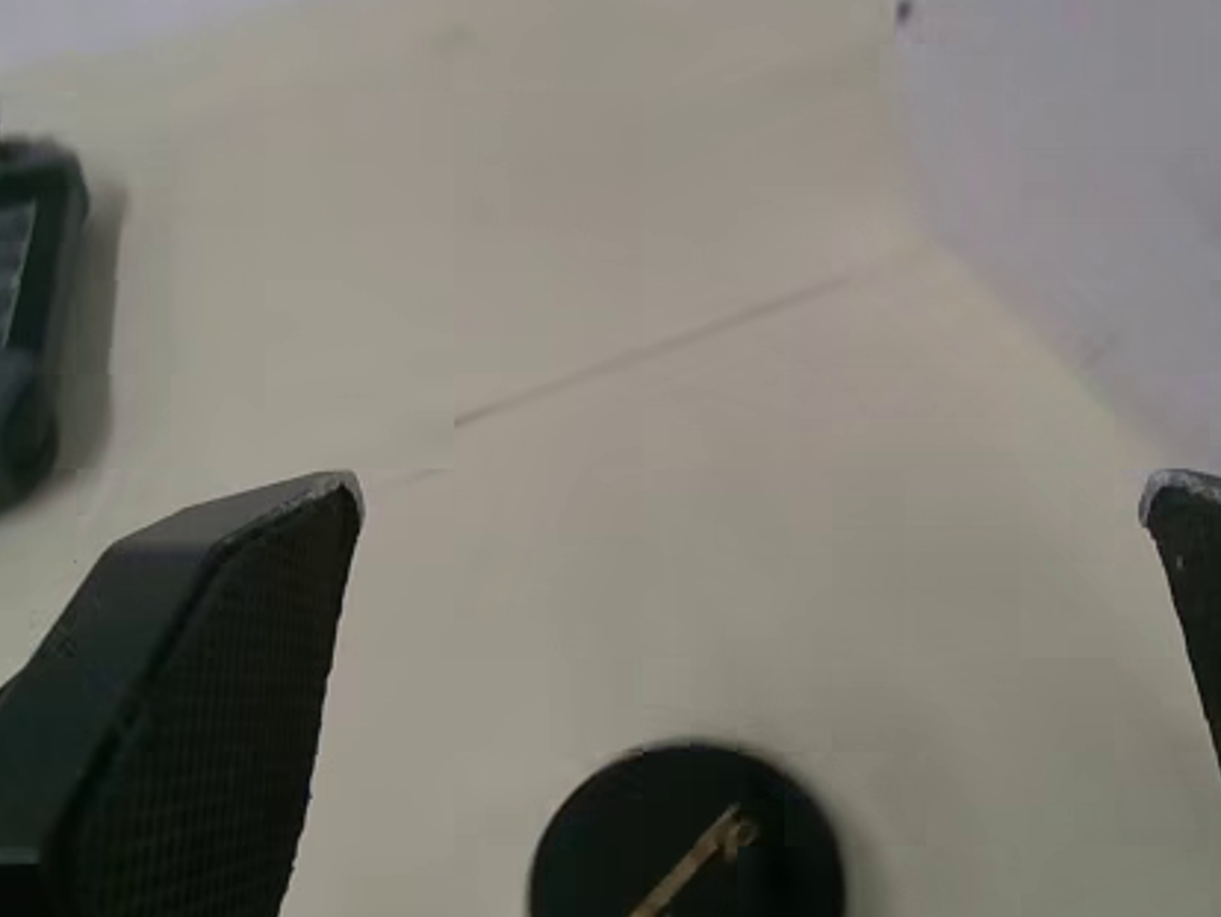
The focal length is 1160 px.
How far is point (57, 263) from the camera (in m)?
0.396
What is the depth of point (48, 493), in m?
0.335
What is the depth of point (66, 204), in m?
0.424
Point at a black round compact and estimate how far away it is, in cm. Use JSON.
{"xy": [685, 871], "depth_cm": 18.9}
